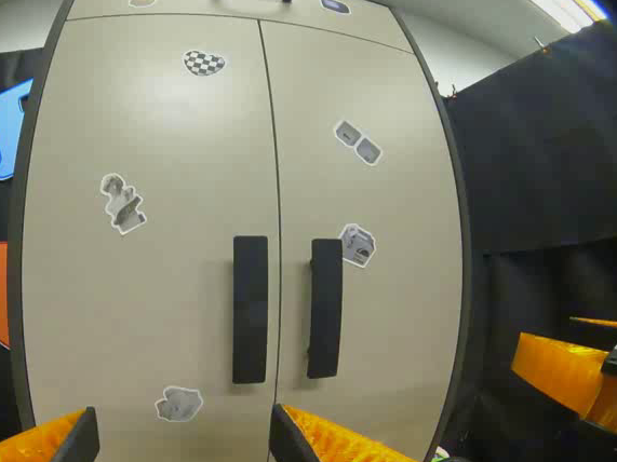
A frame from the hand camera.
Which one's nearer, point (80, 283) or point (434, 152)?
point (80, 283)
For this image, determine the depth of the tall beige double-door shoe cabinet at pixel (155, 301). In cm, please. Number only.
27.3
